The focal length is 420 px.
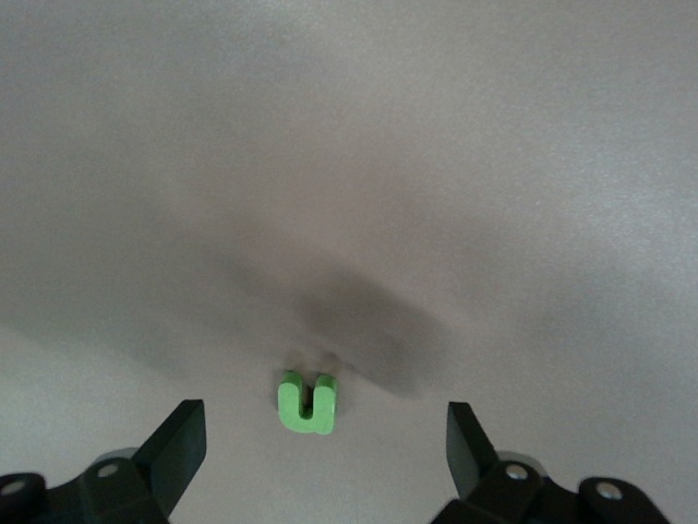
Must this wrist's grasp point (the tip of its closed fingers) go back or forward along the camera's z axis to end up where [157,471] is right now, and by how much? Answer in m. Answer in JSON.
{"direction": "back", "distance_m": 0.048}

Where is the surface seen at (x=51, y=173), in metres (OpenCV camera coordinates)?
(-0.113, -0.035, 0.158)

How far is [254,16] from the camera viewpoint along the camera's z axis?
0.135m

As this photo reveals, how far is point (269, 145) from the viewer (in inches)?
5.80

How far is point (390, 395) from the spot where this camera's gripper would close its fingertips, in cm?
2.9

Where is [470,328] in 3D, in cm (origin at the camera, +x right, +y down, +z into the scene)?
(4.5, 2.3, 16.2)

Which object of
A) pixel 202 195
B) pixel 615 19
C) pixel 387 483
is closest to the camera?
pixel 615 19

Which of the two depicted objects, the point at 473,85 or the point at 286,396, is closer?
the point at 473,85

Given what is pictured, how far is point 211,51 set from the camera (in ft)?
0.458

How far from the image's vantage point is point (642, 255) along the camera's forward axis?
147 mm

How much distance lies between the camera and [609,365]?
0.528ft

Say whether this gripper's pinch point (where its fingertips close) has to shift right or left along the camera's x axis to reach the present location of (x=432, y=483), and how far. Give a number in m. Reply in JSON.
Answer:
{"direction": "right", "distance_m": 0.046}

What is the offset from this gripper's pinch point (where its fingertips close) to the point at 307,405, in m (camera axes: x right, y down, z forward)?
(-0.009, -0.004, 0.014)

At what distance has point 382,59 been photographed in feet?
0.444

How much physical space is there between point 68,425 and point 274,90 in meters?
0.179

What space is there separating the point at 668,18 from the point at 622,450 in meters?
0.157

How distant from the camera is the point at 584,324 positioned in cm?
15.7

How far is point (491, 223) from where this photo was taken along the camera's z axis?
0.487 feet

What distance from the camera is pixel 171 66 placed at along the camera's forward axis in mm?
142

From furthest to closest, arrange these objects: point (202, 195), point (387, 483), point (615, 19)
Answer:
1. point (387, 483)
2. point (202, 195)
3. point (615, 19)

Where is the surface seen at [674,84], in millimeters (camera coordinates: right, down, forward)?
(100, -56, 130)

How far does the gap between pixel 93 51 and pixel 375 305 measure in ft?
0.435

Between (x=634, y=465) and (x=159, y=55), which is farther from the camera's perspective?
(x=634, y=465)

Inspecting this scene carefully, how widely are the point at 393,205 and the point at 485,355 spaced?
0.069 m

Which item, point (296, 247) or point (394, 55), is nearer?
point (394, 55)

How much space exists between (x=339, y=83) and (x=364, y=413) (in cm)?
12.9

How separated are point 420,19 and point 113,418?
205 mm
